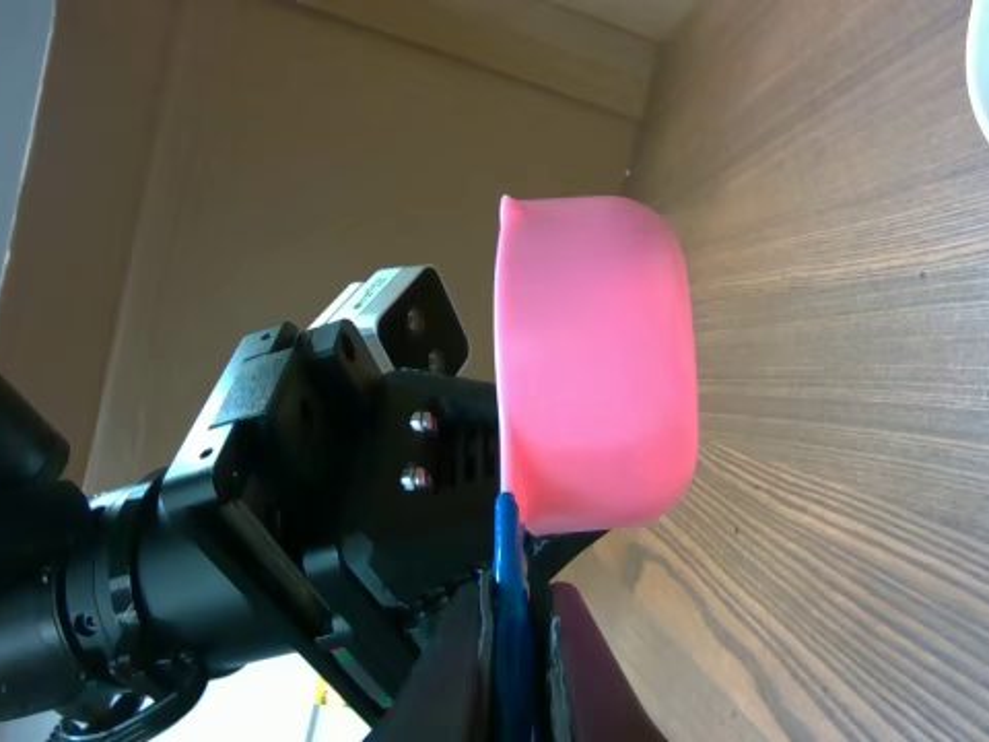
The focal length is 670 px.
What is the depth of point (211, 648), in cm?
16.4
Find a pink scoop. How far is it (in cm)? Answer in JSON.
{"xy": [594, 306], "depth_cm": 11.5}
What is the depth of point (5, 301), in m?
0.783
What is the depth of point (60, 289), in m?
0.789
